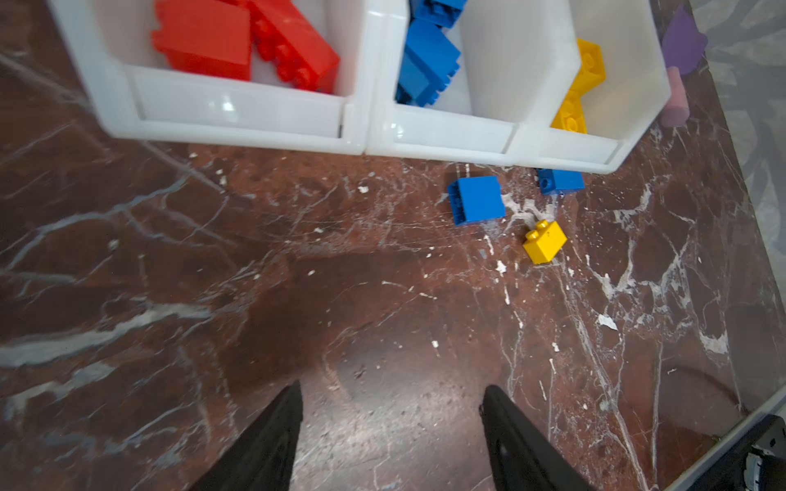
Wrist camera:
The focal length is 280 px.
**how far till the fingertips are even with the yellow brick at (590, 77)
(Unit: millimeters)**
218 millimetres

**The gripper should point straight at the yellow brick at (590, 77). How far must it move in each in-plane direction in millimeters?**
right 181 millimetres / up 102 millimetres

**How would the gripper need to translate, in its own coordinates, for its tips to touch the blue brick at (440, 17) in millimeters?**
right 37 millimetres / up 134 millimetres / forward 178 millimetres

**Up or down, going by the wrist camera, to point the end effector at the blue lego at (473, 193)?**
up

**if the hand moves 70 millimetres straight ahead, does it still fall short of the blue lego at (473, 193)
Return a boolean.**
true

